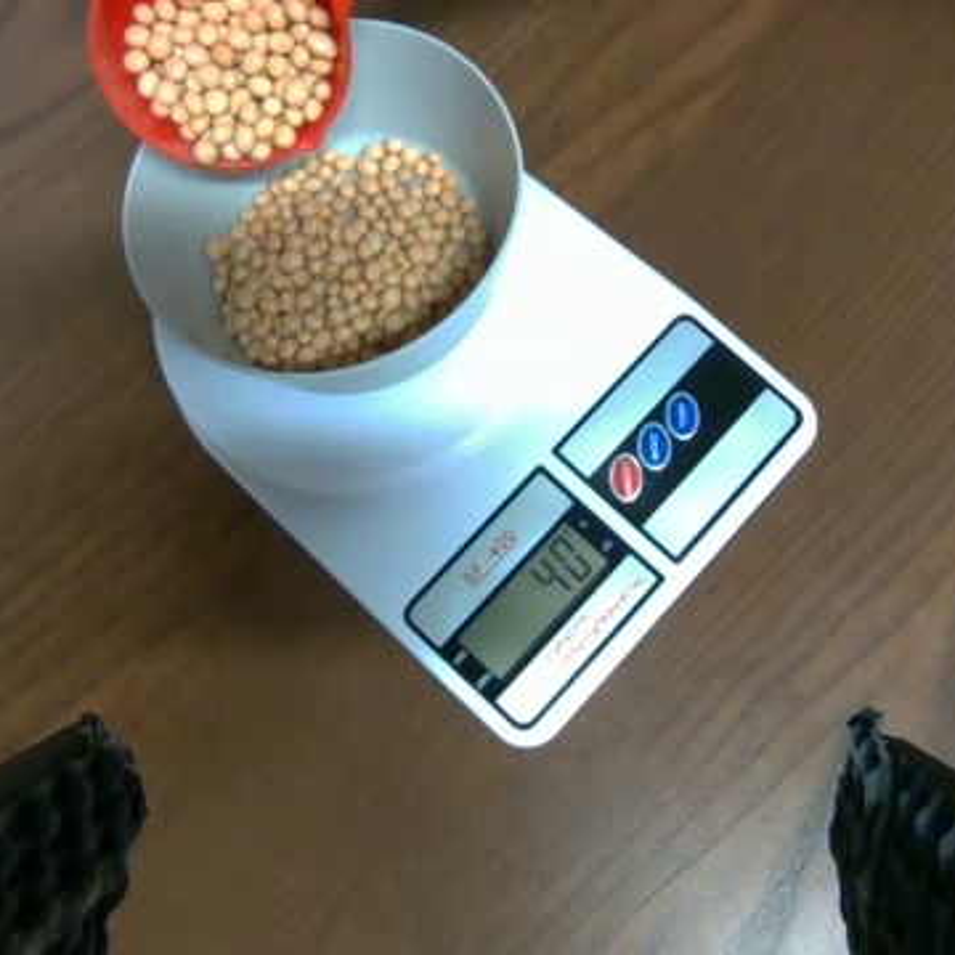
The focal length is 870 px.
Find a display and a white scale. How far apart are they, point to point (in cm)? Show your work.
Display: at (542, 592), depth ≈ 28.0 cm
White scale: at (518, 492), depth ≈ 28.6 cm
Difference across the image ≈ 3.3 cm
Depth difference = 28.6 − 28.0 = 0.6 cm
Straight-line distance = √(difference across the image² + depth difference²) = √(3.3² + 0.6²) = 3.4 cm
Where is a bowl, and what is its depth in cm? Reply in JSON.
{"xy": [423, 102], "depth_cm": 27.9}
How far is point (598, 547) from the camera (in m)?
0.283
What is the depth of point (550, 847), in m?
0.277
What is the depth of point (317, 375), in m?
0.249
